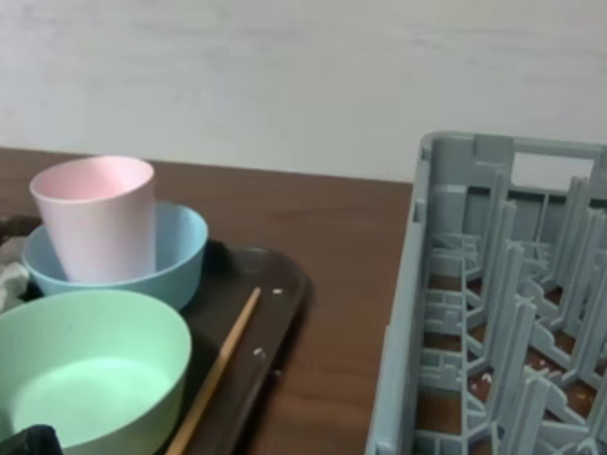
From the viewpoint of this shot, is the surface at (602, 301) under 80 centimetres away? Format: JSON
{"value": true}
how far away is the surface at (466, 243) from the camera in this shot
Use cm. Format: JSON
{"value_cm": 45.5}
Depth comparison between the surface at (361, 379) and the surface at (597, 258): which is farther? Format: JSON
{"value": "surface at (597, 258)"}
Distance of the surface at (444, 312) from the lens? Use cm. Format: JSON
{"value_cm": 39.1}
